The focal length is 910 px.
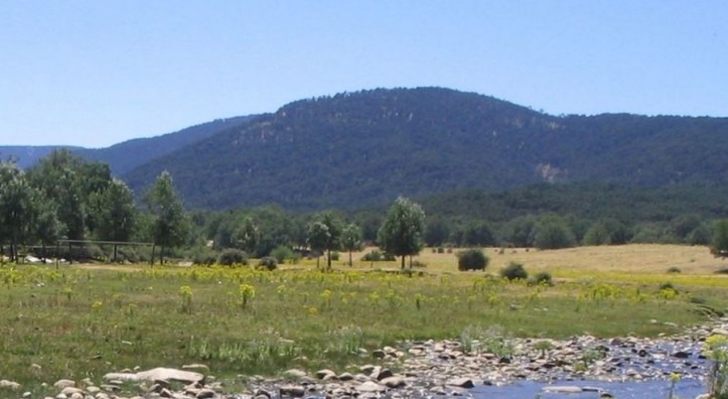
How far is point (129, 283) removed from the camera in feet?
141

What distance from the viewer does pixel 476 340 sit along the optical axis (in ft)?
99.9

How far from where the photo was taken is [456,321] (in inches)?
1353

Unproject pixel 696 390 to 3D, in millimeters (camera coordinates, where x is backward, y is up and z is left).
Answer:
(-23385, -4960, -8637)

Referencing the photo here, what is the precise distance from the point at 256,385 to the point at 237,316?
9.02 meters

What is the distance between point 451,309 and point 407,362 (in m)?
12.9

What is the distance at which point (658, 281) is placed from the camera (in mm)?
71456

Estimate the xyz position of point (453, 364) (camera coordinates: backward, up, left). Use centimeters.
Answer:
(-2605, -474, -258)

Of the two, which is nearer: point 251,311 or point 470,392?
point 470,392

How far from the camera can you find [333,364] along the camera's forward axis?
2476 centimetres

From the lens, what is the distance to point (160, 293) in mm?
38264

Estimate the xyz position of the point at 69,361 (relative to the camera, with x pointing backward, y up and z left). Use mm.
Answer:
(-21692, -3834, 6969)

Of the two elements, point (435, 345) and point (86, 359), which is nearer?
point (86, 359)

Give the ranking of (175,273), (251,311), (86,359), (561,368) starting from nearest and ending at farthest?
(86,359)
(561,368)
(251,311)
(175,273)

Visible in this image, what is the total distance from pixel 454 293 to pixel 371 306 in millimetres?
11618

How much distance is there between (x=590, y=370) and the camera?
26371mm

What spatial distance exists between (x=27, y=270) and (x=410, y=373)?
30077mm

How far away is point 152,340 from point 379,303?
49.6ft

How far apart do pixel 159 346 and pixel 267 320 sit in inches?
253

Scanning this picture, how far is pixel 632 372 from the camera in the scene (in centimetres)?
2605

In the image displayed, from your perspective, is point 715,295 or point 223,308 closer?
point 223,308

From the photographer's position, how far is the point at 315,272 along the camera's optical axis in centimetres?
6311

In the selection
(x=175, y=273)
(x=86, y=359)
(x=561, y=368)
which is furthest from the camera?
(x=175, y=273)
